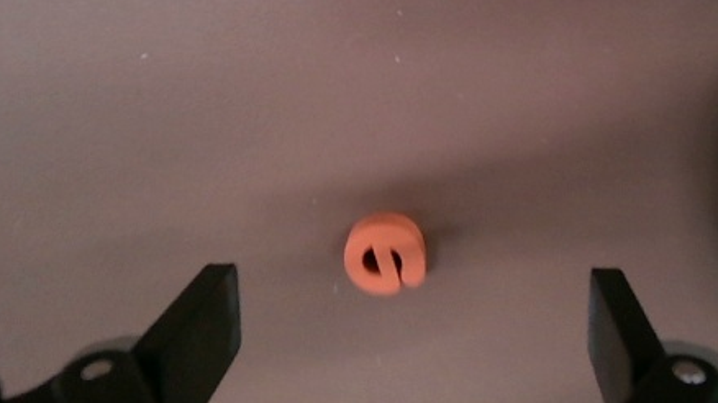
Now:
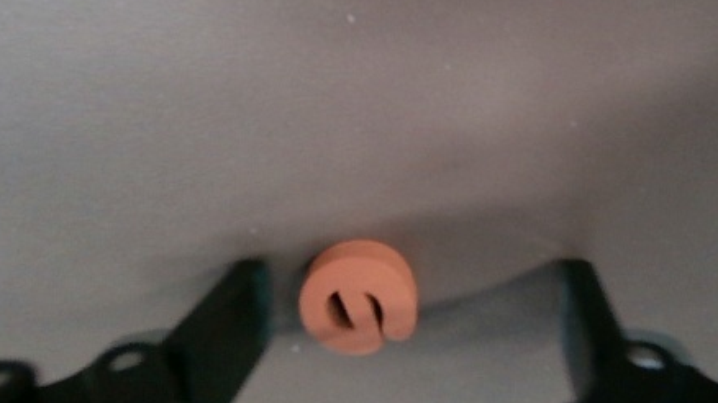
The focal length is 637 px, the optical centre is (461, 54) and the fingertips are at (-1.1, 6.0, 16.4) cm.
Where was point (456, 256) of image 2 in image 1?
[456, 227]
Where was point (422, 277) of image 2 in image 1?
[431, 240]
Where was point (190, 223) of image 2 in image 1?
[270, 193]
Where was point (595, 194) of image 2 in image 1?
[556, 188]
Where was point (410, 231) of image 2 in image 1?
[425, 208]
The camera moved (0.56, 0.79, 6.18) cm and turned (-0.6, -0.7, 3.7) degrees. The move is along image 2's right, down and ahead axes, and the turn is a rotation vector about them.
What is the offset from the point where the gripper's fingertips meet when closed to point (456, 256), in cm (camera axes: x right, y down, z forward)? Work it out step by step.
Match in image 1: (456, 227)
Lens distortion: small
Without the rotation = (456, 227) rotated by (0.6, 0.7, -3.7) degrees = (475, 220)
Parallax in y = 220 - 256 = -36 px
Pixels from centre = 220 - 54 = 166 px
Depth = (focal length * move down - pixels from centre * move ahead) / parallax = (637 * 0.79 - 166 * 6.18) / (-36) = (503.23 - 1025.88) / (-36) = -522.65 / (-36) = 14.5 cm
Right of the camera = (x - centre x) * depth / focal length = (456 - 461) * 14.5 / 637 = -0.1 cm
Down from the camera = (y - centre y) * depth / focal length = (256 - 54) * 14.5 / 637 = 4.6 cm
From the fingertips = (right, down, depth) - fingertips = (-0.1, 4.6, 14.5) - (-1.1, 6.0, 16.4) = (1.0, -1.4, -1.9) cm
If I closed now, would that point be between the fingertips? maybe
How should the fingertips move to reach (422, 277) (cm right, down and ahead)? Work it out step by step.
Match in image 1: (431, 240)
Lens distortion: small
Without the rotation = (431, 240) rotated by (0.6, 0.7, -3.7) degrees = (451, 234)
Parallax in y = 234 - 277 = -43 px
Pixels from centre = 234 - 54 = 180 px
Depth = (focal length * move down - pixels from centre * move ahead) / parallax = (637 * 0.79 - 180 * 6.18) / (-43) = (503.23 - 1112.4) / (-43) = -609.17 / (-43) = 14.2 cm
Right of the camera = (x - centre x) * depth / focal length = (422 - 461) * 14.2 / 637 = -0.9 cm
Down from the camera = (y - centre y) * depth / focal length = (277 - 54) * 14.2 / 637 = 5.0 cm
From the fingertips = (right, down, depth) - fingertips = (-0.9, 5.0, 14.2) - (-1.1, 6.0, 16.4) = (0.2, -1.0, -2.2) cm
If I closed now, would that point be between the fingertips? maybe
